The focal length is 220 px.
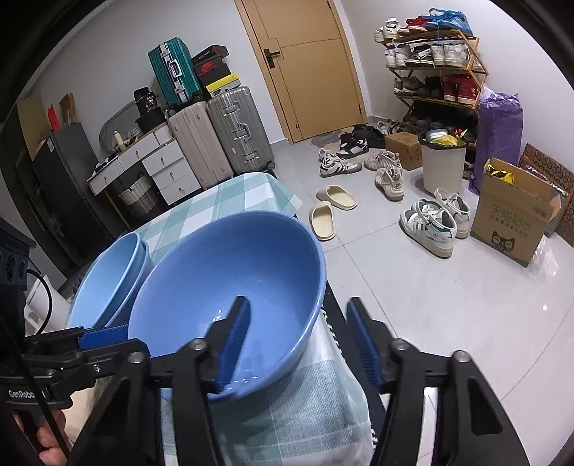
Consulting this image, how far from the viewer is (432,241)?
2.558ft

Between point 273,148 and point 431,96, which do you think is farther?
point 273,148

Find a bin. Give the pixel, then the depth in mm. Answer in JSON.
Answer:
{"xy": [443, 165], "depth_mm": 881}

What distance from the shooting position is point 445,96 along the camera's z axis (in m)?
0.875

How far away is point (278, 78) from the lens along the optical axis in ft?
5.959

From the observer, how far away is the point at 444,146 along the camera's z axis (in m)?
0.792

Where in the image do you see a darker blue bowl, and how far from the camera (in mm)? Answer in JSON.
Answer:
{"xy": [222, 280], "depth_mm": 244}

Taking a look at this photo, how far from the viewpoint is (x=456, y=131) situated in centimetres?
79.1

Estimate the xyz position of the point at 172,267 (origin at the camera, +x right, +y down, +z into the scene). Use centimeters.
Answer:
(-14.0, 2.3, 21.7)

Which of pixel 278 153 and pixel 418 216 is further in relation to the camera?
pixel 278 153

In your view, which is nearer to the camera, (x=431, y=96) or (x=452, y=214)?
(x=452, y=214)

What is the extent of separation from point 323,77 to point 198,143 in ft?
5.071

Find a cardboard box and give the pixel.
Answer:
(513, 222)

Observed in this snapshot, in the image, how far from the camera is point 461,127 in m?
0.963

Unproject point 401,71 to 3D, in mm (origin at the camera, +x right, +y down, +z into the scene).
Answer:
(847, -1430, 1208)

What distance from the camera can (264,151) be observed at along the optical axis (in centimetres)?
181.1

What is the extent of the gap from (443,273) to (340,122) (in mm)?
2245

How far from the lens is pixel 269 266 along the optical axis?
9.22 inches

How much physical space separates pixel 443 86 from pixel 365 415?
1.579 metres

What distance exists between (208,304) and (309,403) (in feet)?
0.499
